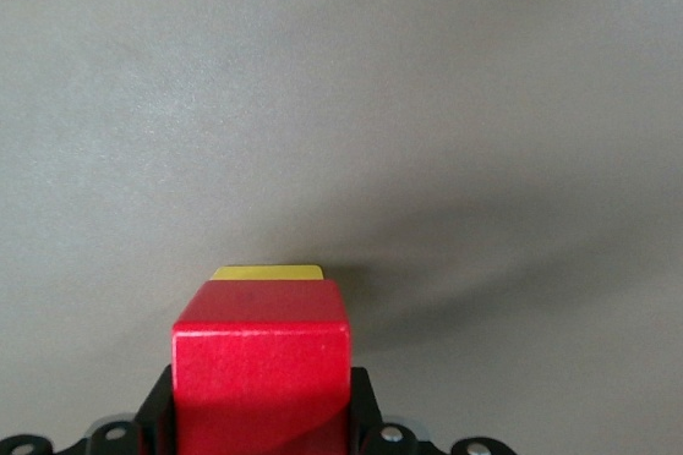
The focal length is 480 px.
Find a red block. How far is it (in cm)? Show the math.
Location: (260, 346)
Edge pixels: (174, 383), (349, 383)
Span in the image = 349 − 174 = 175 px
Actual span ≈ 4.9 cm
Distance = focal length × actual span ÷ span in the image = 480 × 4.9 ÷ 175 = 13.4 cm
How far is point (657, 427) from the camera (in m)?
0.237
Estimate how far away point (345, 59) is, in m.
0.218
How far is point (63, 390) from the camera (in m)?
0.236
